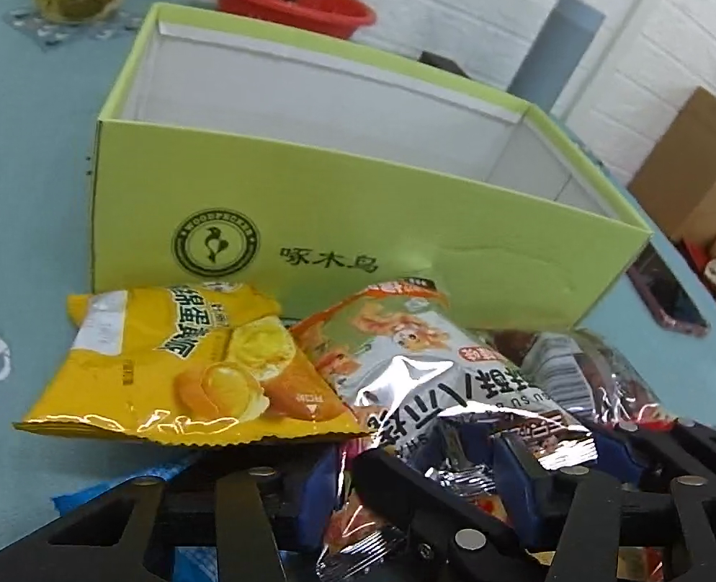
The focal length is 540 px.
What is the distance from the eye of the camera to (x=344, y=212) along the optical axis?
21.8 centimetres

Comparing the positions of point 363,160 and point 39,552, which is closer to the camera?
point 39,552

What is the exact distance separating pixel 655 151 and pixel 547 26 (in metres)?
0.446

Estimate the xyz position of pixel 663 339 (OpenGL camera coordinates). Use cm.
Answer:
(24.7, -3.7, -38.5)

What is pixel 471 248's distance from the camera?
0.250 meters

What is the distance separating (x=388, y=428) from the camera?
150mm

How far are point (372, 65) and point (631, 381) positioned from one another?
0.824ft

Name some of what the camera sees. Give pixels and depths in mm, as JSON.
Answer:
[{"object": "open light-green box", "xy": [340, 216], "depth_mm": 220}, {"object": "yellow cake packet", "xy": [174, 368], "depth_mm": 148}]

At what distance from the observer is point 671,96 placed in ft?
2.534

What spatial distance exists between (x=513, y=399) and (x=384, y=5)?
619 millimetres

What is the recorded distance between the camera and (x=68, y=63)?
0.371 meters

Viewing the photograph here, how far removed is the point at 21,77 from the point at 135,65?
0.219 meters

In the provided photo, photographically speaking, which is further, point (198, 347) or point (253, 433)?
point (198, 347)

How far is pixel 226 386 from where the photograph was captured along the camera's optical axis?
14.6 centimetres

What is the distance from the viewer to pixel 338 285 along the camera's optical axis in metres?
0.248

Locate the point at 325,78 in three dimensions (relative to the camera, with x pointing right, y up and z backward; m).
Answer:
(-0.024, 0.138, -0.332)

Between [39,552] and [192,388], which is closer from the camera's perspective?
[39,552]

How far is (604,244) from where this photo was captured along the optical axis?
10.66 inches
